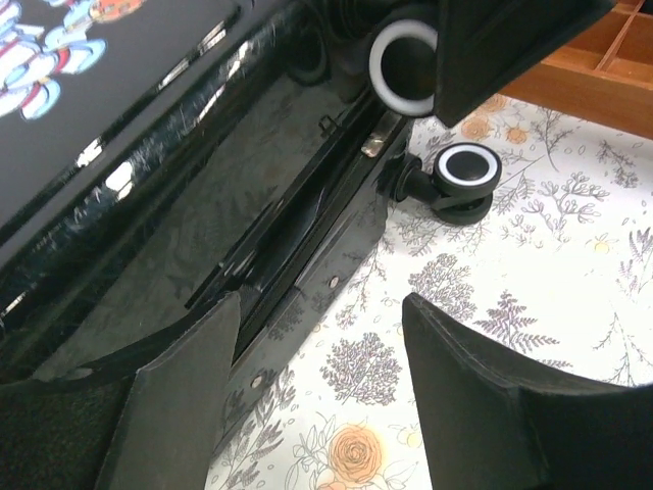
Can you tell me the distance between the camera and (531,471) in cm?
6.2

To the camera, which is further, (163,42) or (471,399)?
(163,42)

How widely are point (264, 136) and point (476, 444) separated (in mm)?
156

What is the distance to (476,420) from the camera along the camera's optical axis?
0.250ft

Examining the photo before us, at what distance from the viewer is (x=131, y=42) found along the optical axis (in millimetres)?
191

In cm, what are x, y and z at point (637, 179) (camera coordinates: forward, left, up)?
(34.9, -27.6, 5.7)

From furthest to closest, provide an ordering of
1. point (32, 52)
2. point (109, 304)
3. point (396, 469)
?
1. point (396, 469)
2. point (32, 52)
3. point (109, 304)

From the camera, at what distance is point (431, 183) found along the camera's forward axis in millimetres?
346

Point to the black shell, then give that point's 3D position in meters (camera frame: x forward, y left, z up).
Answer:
(154, 153), at (0.152, 0.065, 0.035)

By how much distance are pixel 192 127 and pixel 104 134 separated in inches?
1.36

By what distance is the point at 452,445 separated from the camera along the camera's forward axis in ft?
0.299

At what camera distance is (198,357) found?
10.4cm

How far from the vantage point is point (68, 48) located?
201mm

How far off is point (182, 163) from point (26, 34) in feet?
0.471

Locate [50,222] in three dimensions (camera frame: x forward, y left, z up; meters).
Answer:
(0.135, 0.092, 0.007)

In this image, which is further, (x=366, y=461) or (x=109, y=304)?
(x=366, y=461)

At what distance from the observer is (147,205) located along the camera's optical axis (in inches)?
6.02

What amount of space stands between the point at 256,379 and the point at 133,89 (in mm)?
195
